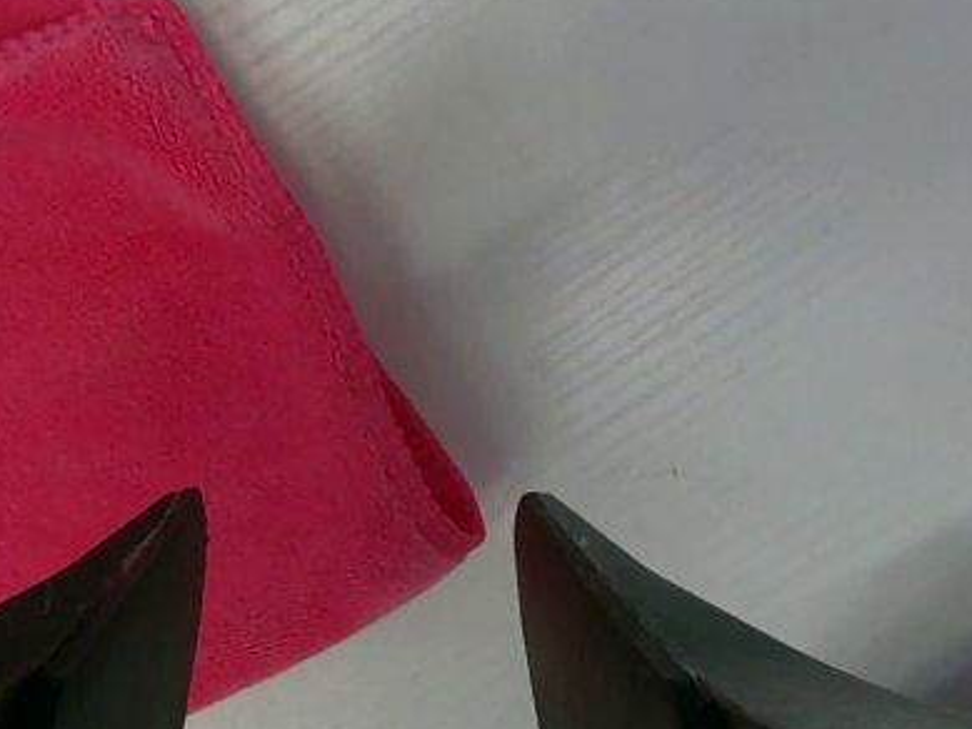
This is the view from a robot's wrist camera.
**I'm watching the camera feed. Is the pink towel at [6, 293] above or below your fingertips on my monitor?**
above

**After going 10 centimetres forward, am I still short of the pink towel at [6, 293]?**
nope

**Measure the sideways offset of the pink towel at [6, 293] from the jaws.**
left: 72 millimetres

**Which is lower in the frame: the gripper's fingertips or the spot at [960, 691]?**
the spot at [960, 691]

